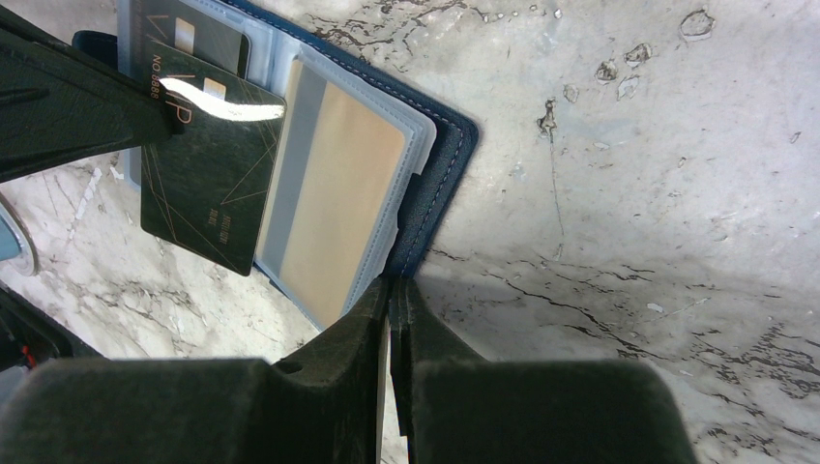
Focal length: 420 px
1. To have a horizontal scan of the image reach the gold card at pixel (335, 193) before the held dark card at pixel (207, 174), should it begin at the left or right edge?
right
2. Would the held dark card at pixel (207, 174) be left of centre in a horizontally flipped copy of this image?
no
